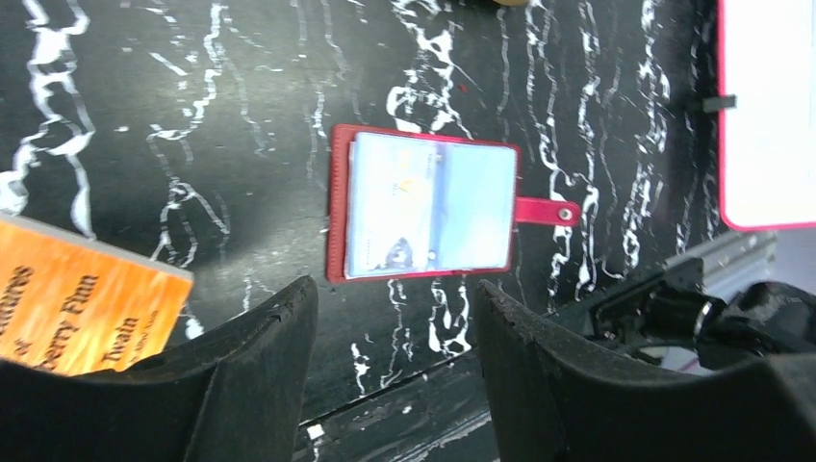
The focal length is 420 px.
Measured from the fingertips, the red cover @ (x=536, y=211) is 9.7in away.
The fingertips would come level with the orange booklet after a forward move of 0.9in.
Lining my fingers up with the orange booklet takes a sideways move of 5.8in left.
